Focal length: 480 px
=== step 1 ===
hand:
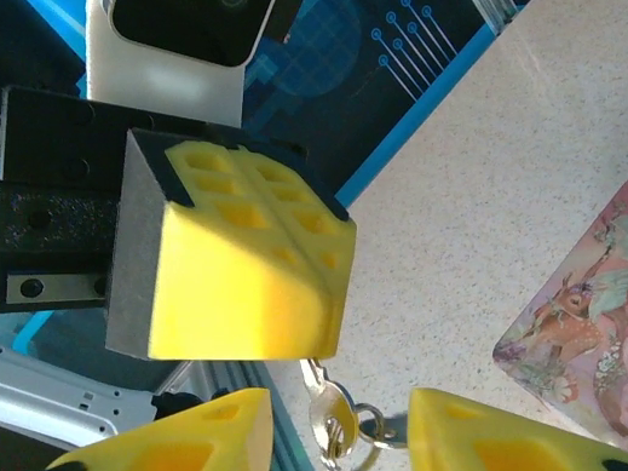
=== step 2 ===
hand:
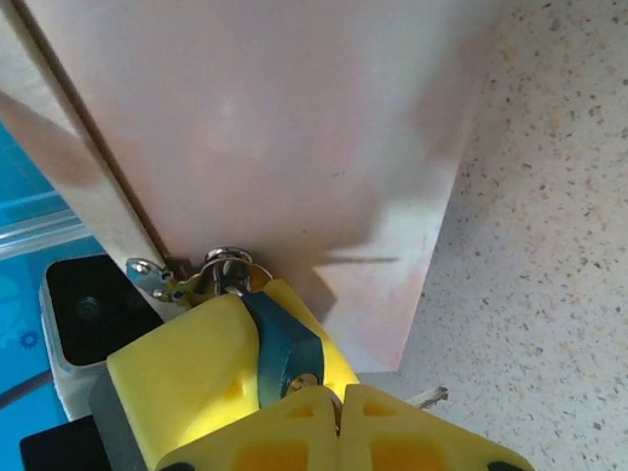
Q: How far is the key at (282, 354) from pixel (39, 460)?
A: approx 3.7 inches
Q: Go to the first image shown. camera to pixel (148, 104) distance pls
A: Roughly 5.8 inches.
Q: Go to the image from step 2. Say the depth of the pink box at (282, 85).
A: Around 3.1 inches.
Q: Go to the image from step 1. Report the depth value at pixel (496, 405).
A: Close to 15.7 inches.
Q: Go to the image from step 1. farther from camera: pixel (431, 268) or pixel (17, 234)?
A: That's pixel (431, 268).
